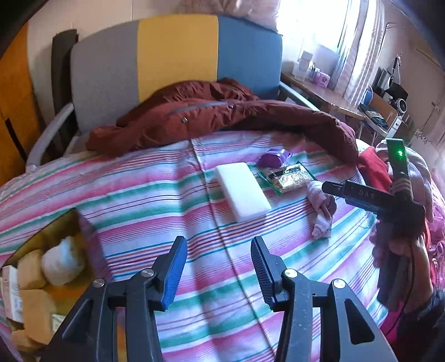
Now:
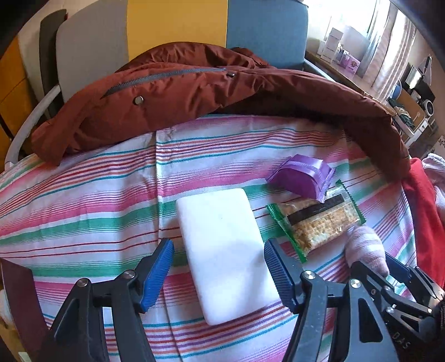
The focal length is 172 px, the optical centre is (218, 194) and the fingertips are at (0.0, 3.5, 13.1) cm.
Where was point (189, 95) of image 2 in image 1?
[210, 119]
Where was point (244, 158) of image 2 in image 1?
[242, 152]
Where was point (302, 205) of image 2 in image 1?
[275, 170]
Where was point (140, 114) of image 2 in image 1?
[184, 128]
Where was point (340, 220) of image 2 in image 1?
[299, 178]
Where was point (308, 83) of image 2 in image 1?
[276, 108]
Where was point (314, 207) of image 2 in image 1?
[282, 171]
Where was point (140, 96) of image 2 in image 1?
[185, 118]
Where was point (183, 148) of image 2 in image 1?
[208, 148]
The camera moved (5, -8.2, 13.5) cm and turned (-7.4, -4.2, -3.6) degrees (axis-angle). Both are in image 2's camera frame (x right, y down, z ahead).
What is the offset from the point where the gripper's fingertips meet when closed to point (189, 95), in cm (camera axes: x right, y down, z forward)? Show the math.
In image 1: (210, 119)
Lens distortion: too large to triangulate
Depth ≈ 16.8 cm
Right of the camera ≈ -3.3 cm
Down from the camera ≈ -11.2 cm
Offset = (right, down, depth) − fingertips = (-3.3, -11.2, 16.8) − (0.0, 3.5, 13.1) = (-3.3, -14.7, 3.7) cm
Would the fingertips close on that exact spot? no
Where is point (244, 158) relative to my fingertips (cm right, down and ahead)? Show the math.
In image 1: (242, 152)
Lens distortion: small
Corrected for the turn = (242, 152) rotated by (7.4, 4.2, 3.6) degrees = (260, 129)
Parallax in y = 129 − 158 = -29 px
Pixels from centre = 129 − 194 = -65 px
Depth = (focal length × move down − pixels from centre × move ahead) ÷ parallax = (172 × (-8.2) − (-65) × 13.5) ÷ (-29) = (-1410.4 − (-877.5)) ÷ (-29) = -532.9 ÷ (-29) = 18.4 cm
Right of the camera ≈ 2.8 cm
Down from the camera ≈ -4.0 cm
Offset = (right, down, depth) − fingertips = (2.8, -4.0, 18.4) − (0.0, 3.5, 13.1) = (2.8, -7.5, 5.3) cm
Would the fingertips close on that exact spot? no
